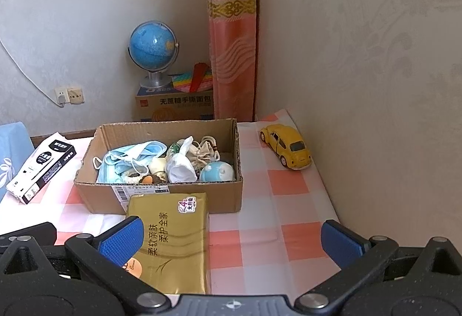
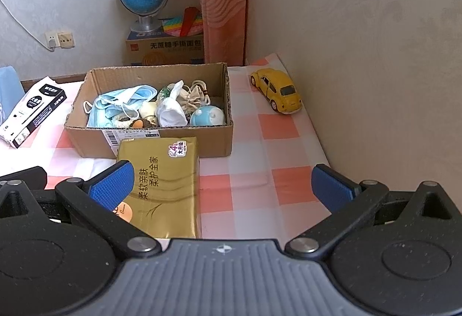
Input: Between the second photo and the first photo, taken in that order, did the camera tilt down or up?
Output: up
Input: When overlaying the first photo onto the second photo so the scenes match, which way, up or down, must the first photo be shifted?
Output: up
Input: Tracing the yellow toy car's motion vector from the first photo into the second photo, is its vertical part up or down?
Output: up
